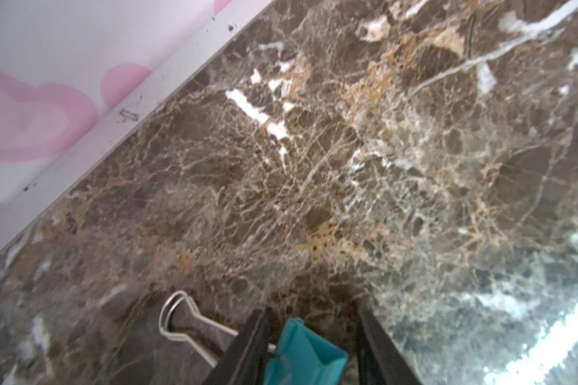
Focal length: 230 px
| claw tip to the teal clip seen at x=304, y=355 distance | 12 mm |
